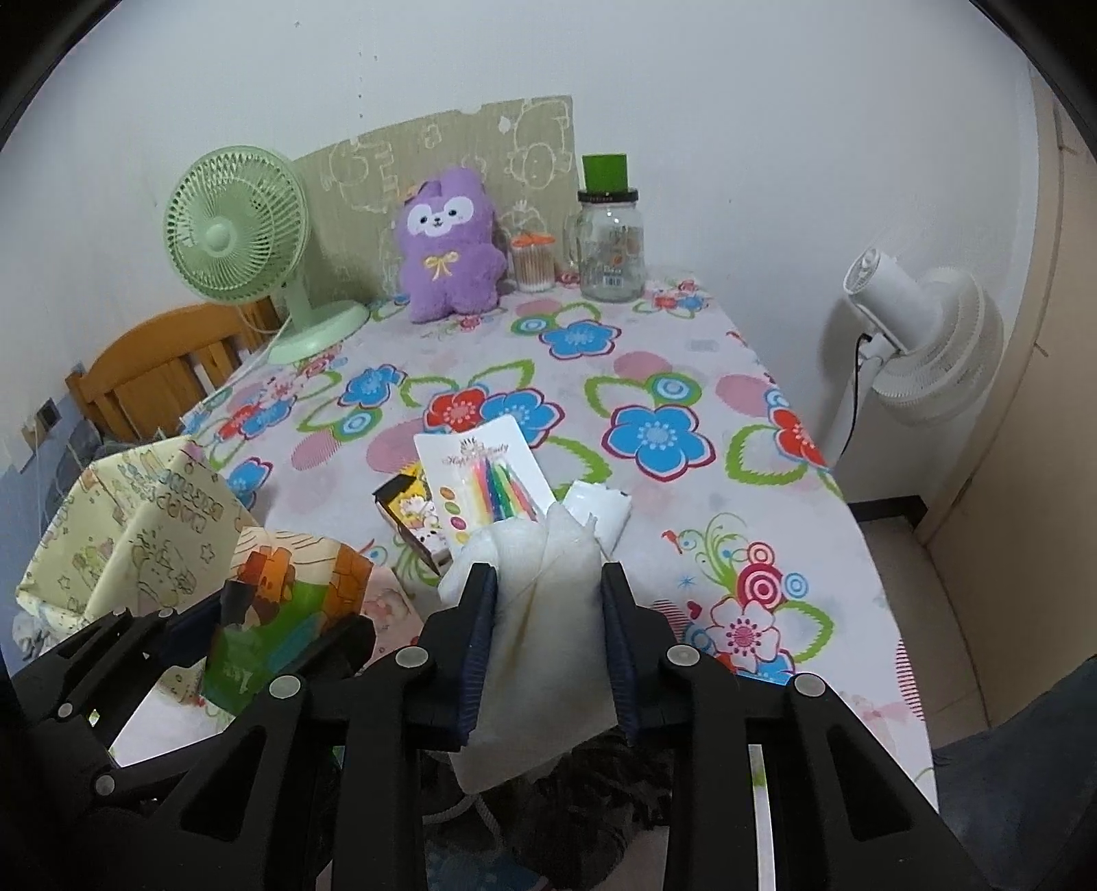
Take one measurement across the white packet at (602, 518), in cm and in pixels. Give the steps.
Real span ≈ 3.7 cm
Opposite edges: (562, 500), (624, 529)
Span in pixels = √((624 - 562)² + (529 - 500)²) = 68 px
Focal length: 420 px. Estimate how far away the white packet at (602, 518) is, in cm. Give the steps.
Depth = focal length × real span / span in pixels = 420 × 3.7 / 68 = 22.9 cm
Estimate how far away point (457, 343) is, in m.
0.449
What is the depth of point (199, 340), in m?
0.611
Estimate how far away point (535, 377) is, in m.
0.374
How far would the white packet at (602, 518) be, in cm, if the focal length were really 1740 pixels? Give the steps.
Depth = focal length × real span / span in pixels = 1740 × 3.7 / 68 = 94.7 cm
